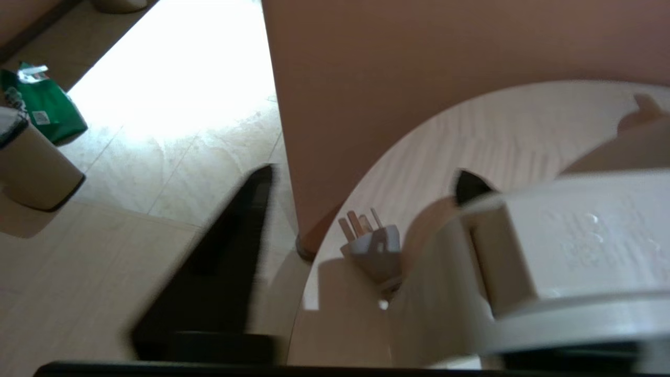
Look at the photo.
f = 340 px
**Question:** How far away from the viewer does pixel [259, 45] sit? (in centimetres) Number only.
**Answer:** 166.7

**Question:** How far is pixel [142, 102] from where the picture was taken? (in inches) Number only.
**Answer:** 56.3

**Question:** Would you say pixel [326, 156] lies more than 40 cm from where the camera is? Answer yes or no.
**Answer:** Yes

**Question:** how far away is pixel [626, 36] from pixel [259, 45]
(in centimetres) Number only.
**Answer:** 159.1

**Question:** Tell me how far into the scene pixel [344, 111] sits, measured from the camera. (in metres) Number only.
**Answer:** 0.515

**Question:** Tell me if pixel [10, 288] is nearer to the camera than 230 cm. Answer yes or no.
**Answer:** Yes

